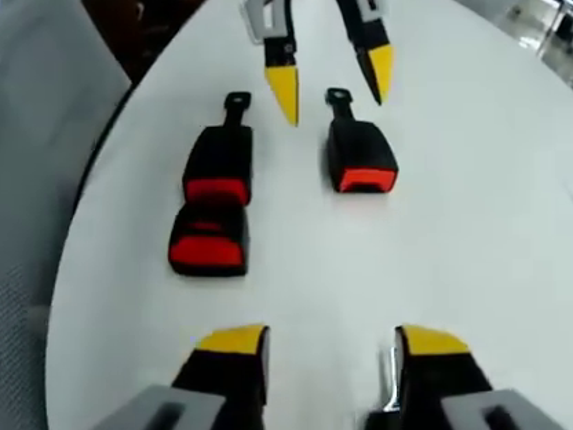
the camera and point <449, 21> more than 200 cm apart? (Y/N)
N
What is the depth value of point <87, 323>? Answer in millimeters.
156 mm
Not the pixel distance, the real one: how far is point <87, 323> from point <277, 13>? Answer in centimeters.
24.6 cm
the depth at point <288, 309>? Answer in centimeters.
17.6 cm
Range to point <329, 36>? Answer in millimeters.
429 mm
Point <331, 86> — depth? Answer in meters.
0.326 m
